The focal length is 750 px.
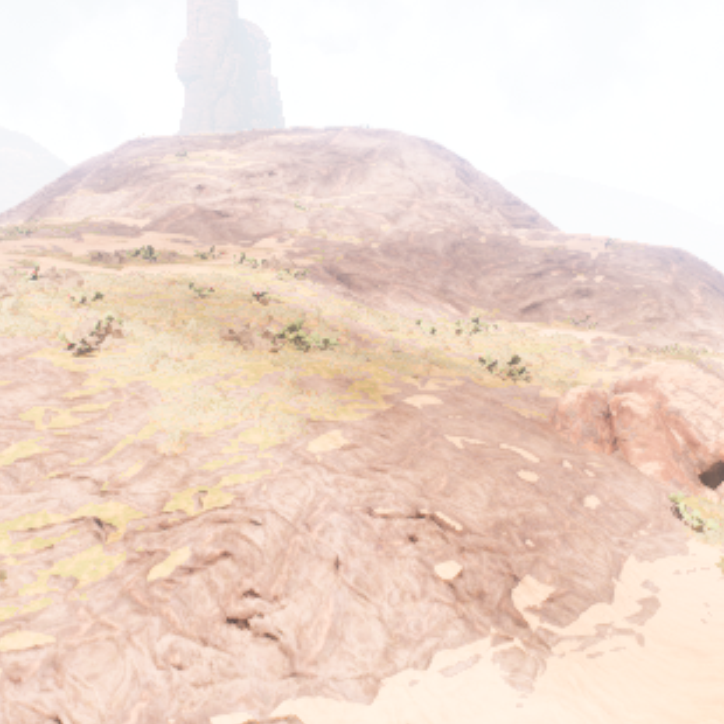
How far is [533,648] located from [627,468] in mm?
6110

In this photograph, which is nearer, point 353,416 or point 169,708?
point 169,708

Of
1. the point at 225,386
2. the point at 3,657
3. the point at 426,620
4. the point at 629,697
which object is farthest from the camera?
the point at 225,386

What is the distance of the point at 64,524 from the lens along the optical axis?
958 centimetres

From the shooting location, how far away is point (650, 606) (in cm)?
1008

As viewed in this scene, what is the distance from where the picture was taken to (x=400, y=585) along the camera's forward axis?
9.46m

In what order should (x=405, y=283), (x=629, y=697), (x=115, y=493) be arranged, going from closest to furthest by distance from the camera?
(x=629, y=697) < (x=115, y=493) < (x=405, y=283)

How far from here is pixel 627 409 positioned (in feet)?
49.1

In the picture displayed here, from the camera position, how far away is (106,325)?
14771 millimetres

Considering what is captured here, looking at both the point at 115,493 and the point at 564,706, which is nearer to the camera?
the point at 564,706

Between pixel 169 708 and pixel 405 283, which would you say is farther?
pixel 405 283

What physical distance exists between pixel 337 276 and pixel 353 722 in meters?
23.9

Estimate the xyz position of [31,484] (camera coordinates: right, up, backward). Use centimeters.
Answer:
(-418, -147, -1021)

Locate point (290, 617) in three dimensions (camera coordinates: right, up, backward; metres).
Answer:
(-0.74, -2.73, -8.84)

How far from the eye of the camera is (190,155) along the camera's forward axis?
51.8m

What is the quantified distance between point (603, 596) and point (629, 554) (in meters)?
1.47

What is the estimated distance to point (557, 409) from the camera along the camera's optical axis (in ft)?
49.6

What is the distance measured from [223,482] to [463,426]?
475 centimetres

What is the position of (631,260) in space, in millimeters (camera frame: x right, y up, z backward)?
(14162, 5400, -37848)

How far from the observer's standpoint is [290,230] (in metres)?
37.0

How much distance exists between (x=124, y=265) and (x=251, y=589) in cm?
2001

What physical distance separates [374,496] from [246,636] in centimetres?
268

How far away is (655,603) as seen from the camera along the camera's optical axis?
10.2 metres
